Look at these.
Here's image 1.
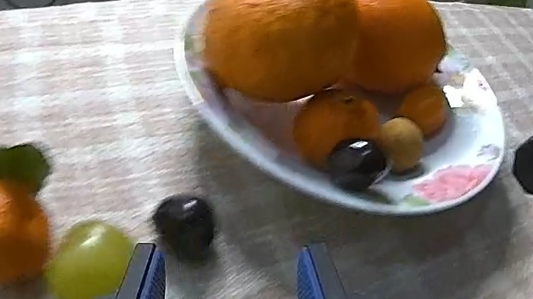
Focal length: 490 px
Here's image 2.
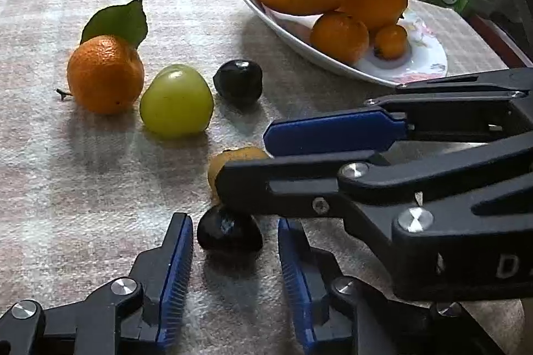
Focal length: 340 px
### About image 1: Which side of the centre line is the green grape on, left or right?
left

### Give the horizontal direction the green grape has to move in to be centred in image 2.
right

